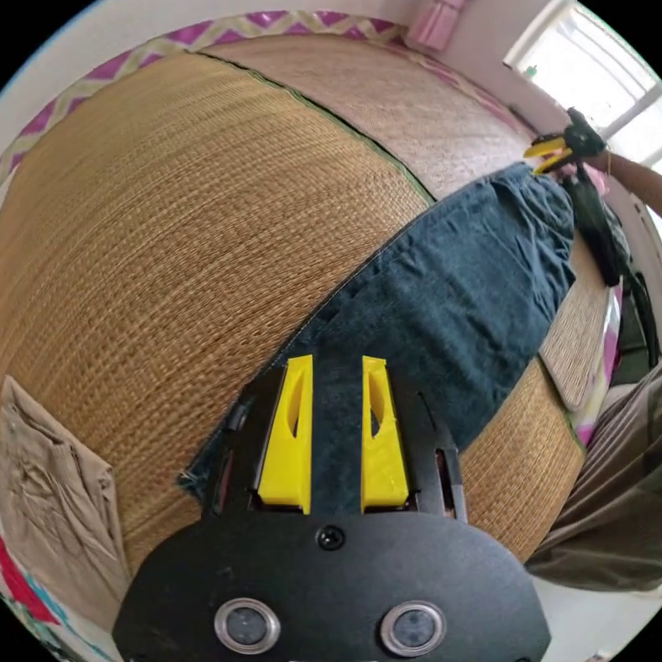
- excess range of the spot at pixel (x=523, y=269) relative to the spot at pixel (x=350, y=294): 7.6 centimeters
- excess range of the spot at pixel (x=549, y=344) relative to the spot at pixel (x=386, y=353): 7.9 centimeters
- excess range of the spot at pixel (x=462, y=299) relative to the spot at pixel (x=239, y=338): 4.8 centimeters
- depth at the spot at pixel (x=233, y=203): 30.7 centimeters
